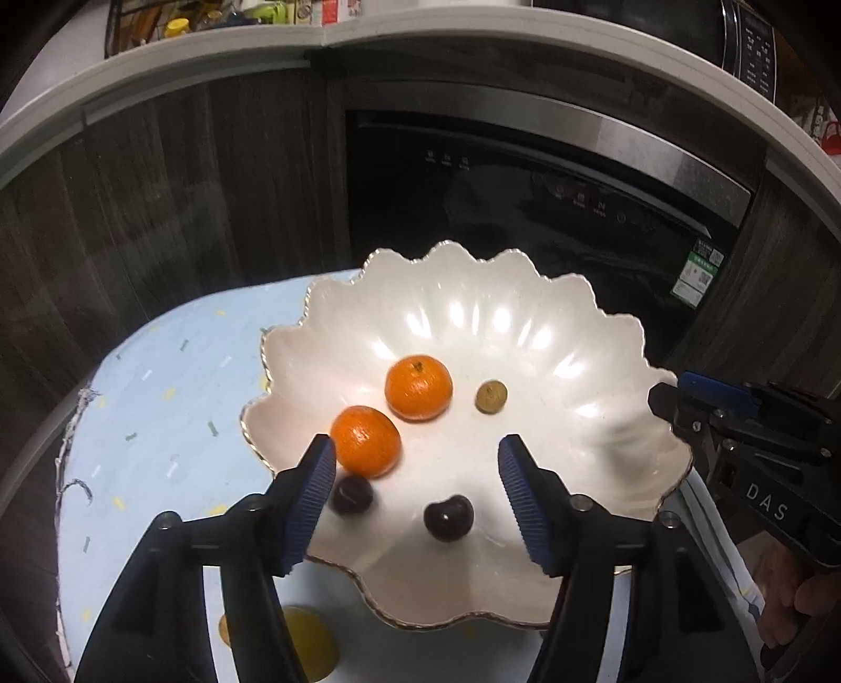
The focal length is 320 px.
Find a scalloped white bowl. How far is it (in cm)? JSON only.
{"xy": [525, 315], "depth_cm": 26.9}
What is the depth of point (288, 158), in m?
0.424
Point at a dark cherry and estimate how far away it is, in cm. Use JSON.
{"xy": [449, 517], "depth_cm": 15.9}
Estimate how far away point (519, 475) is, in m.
0.090
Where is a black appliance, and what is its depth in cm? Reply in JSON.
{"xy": [525, 210], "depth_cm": 36.8}
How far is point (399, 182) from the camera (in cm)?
45.1
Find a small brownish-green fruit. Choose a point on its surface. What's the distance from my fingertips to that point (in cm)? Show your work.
Where the fingertips would meet: at (413, 442), depth: about 13.1 cm
Small brownish-green fruit: at (491, 396), depth: about 22.0 cm
Ahead = object depth - fingertip depth = 22.0 - 13.1 = 8.9 cm
Right of the fingertips: about 5.5 cm
Down from the fingertips: about -0.8 cm
Total distance = sqrt(ahead^2 + right^2 + down^2) = sqrt(8.9^2 + 5.5^2 + (-0.8)^2) = 10.5 cm
